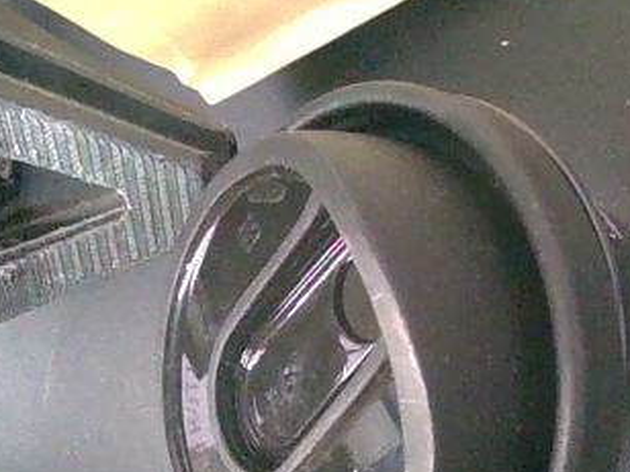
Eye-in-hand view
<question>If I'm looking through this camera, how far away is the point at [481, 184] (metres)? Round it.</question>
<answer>That's 0.10m.</answer>
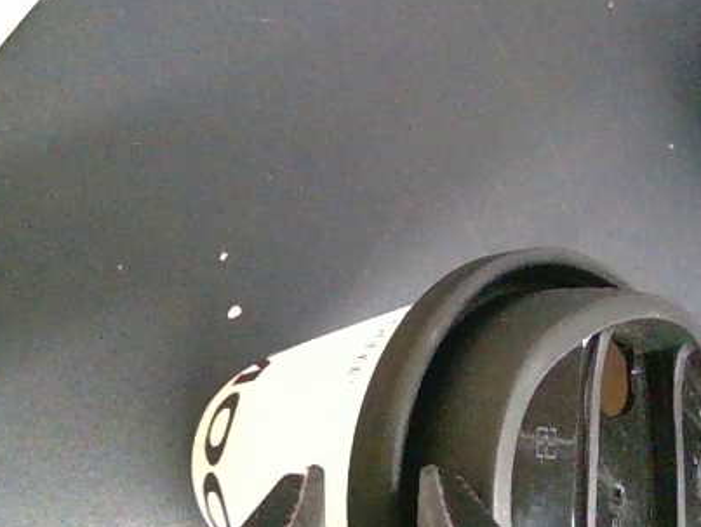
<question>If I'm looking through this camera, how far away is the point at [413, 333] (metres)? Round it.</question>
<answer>That's 0.11m.</answer>
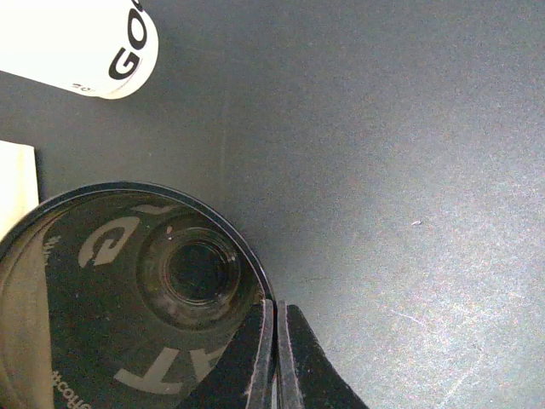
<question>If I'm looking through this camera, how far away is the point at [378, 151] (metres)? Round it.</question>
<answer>That's 0.17m.</answer>
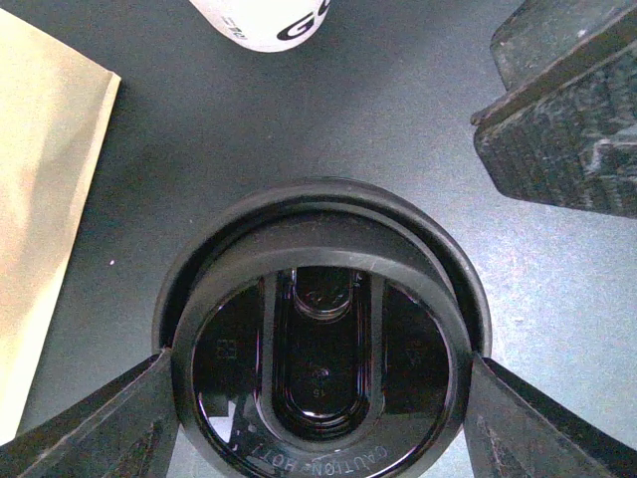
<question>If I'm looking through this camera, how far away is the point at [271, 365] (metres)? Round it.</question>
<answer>That's 0.09m.</answer>
